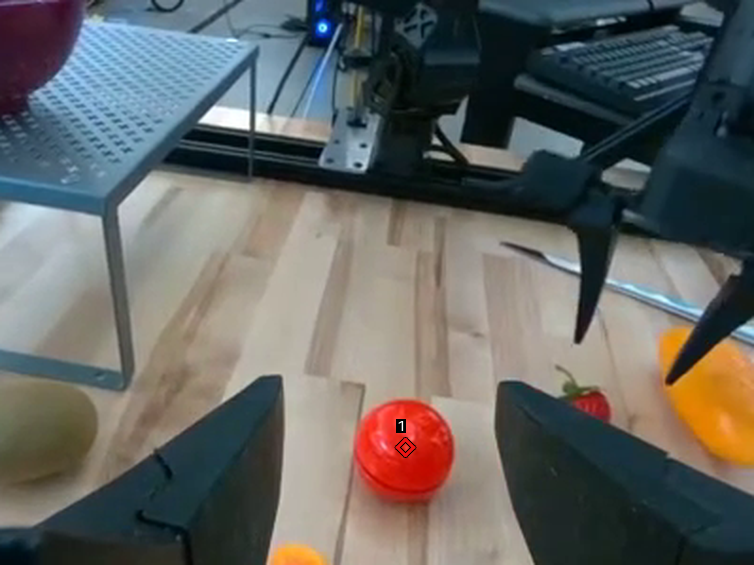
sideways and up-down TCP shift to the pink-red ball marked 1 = right 0.025 m, down 0.127 m
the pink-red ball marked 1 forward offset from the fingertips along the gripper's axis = 0.177 m
